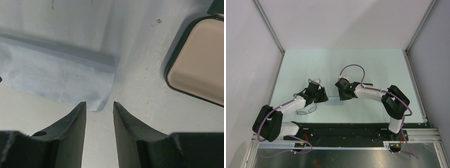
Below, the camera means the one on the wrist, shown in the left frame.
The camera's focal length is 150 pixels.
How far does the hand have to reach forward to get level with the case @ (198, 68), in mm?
30
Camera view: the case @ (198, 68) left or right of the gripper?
right
